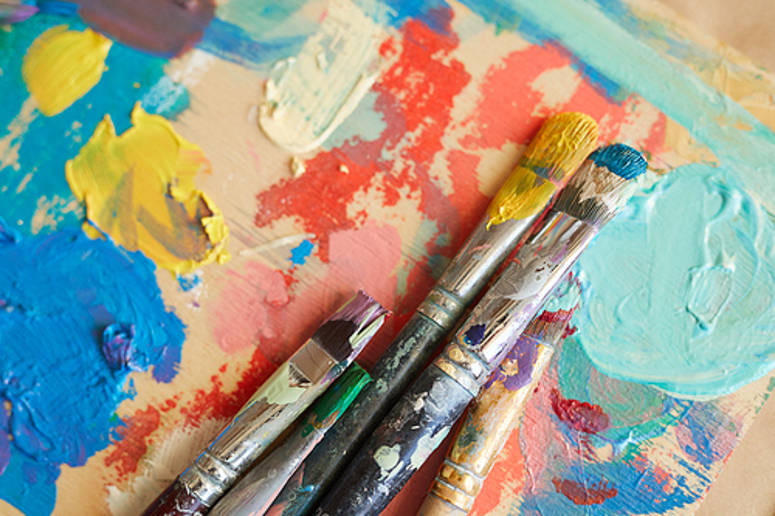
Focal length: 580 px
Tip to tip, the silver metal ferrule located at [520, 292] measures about 6cm.
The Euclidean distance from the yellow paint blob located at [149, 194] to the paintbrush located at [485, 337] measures 12cm.
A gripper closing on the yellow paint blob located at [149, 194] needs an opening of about 5cm.
